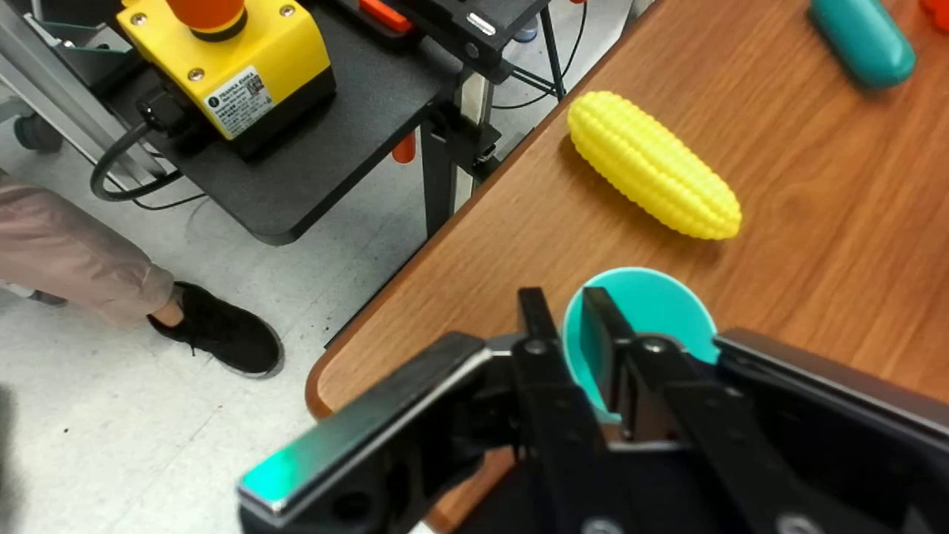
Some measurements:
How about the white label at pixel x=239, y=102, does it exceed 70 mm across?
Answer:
Nope
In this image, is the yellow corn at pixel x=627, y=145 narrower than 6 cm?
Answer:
Yep
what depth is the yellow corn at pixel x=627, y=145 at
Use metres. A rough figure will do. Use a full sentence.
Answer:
The yellow corn at pixel x=627, y=145 has a depth from the camera of 0.24 m.
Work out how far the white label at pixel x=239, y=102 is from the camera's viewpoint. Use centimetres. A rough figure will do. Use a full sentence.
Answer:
Relative to the camera, the white label at pixel x=239, y=102 sits at a depth of 28 cm.
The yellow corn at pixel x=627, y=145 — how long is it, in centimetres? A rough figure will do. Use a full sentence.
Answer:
From one end to the other, the yellow corn at pixel x=627, y=145 is roughly 9 cm.
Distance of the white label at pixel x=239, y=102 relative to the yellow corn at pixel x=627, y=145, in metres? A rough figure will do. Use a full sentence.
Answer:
The yellow corn at pixel x=627, y=145 and the white label at pixel x=239, y=102 sit about 0.19 m from each other.
